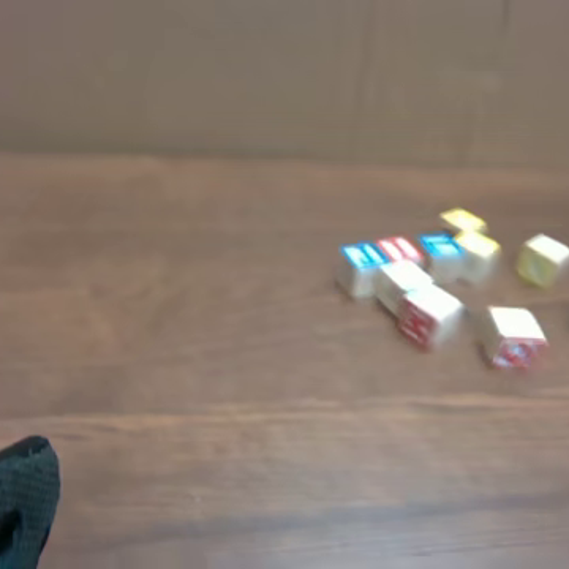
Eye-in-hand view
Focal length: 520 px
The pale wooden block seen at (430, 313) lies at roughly 35.6 cm from the camera.
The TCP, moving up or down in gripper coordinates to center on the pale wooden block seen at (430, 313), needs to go 10.2 cm down.
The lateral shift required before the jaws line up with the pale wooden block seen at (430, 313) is 7.8 cm to the right.
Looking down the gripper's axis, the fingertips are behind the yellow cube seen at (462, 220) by 37.9 cm.
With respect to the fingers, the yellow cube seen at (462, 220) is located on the right.
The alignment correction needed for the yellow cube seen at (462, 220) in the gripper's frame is 13.2 cm to the right and 8.1 cm down.
